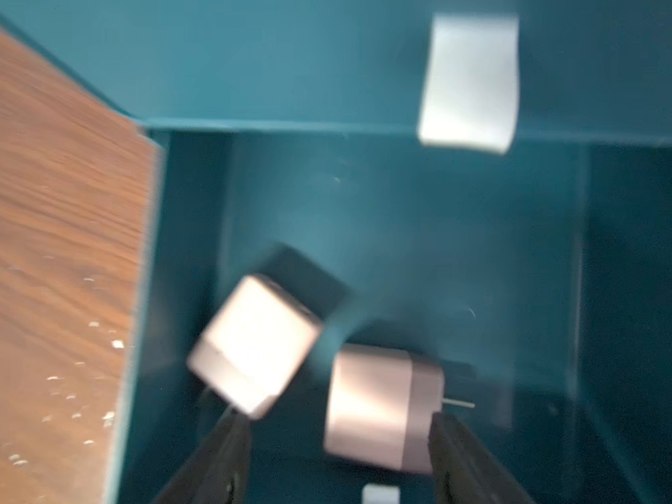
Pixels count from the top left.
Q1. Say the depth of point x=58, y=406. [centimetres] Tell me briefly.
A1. In camera coordinates, point x=58, y=406 has a depth of 24.5 cm.

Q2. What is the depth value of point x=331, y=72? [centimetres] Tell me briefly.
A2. The camera sees point x=331, y=72 at a depth of 7.6 cm.

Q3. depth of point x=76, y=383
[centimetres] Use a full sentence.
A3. Seen from the camera, point x=76, y=383 lies at a depth of 24.7 cm.

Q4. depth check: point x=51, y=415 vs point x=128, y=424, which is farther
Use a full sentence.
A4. Ranking point x=51, y=415 and point x=128, y=424 by depth, the farther comes out as point x=51, y=415.

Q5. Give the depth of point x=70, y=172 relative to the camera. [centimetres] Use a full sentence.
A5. The distance from the camera to point x=70, y=172 comes out to 27.3 cm.

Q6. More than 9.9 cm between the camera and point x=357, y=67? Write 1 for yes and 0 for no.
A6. 0

